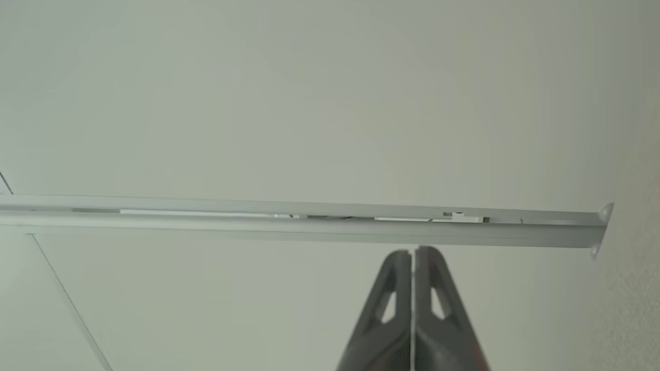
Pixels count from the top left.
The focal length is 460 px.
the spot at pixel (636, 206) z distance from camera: 319 millimetres
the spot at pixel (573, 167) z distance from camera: 655 millimetres
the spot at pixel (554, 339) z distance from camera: 837 millimetres
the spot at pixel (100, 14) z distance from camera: 692 millimetres
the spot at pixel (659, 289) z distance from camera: 269 millimetres
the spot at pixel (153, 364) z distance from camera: 1085 millimetres
